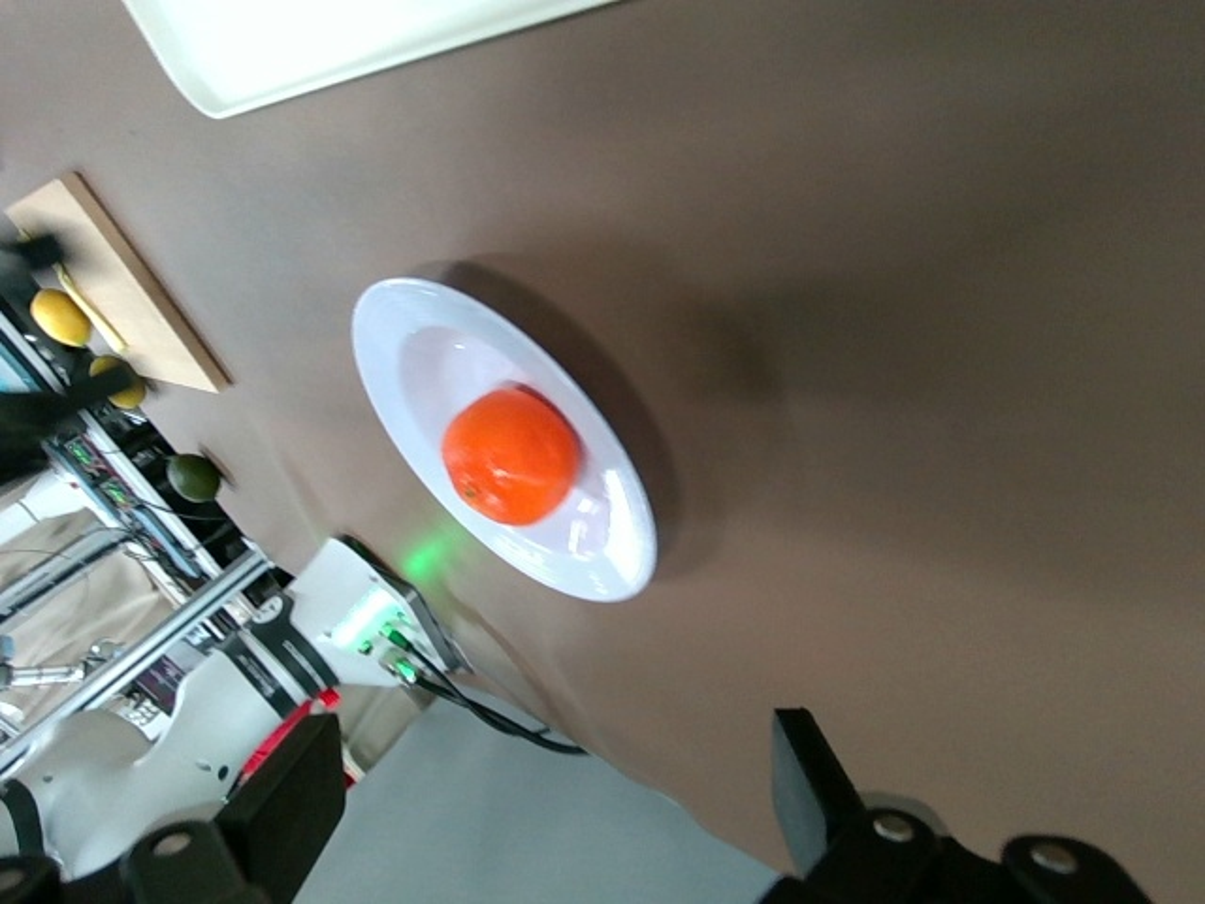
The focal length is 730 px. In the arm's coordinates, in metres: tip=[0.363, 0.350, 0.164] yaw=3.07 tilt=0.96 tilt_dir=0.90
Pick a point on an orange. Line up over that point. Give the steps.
Orange: pixel (513, 451)
Going straight down, the gripper lands at: (874, 346)
Error right in the picture ≈ -0.139 m
Error up in the picture ≈ -0.113 m
Picture right, in the arm's axes = (cos(yaw), sin(yaw)) = (cos(3.07), sin(3.07)) = (-0.997, 0.072)
Picture up, in the arm's axes = (-sin(yaw), cos(yaw)) = (-0.072, -0.997)
Move = error right × picture right + error up × picture up = -0.139 × (-0.997, 0.072) + (-0.113) × (-0.072, -0.997) = (0.147, 0.103) m
Target = tip + move = (0.363, 0.350) + (0.147, 0.103) = (0.510, 0.453) m
Distance to move = √(0.147² + 0.103²) = 0.179 m
Already lined up (within 0.02 m)? 0.179 ≥ 0.02, so no
